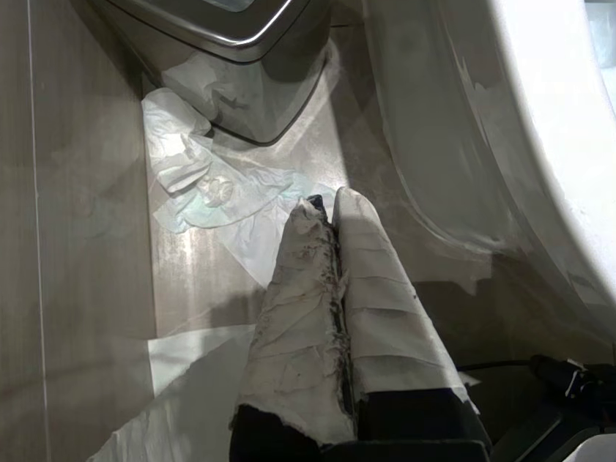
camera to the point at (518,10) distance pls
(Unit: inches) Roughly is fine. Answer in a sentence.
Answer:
The camera is 10 in from the point at (518,10).
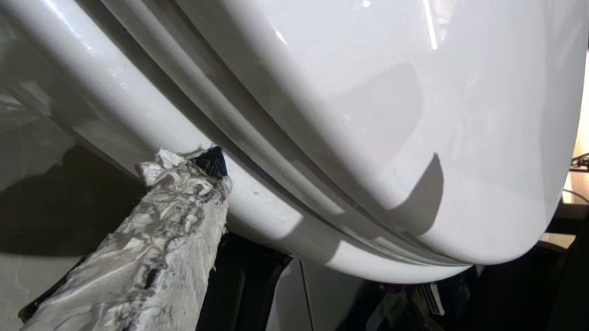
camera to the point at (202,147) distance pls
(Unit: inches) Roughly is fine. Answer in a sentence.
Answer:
The camera is 5 in from the point at (202,147).
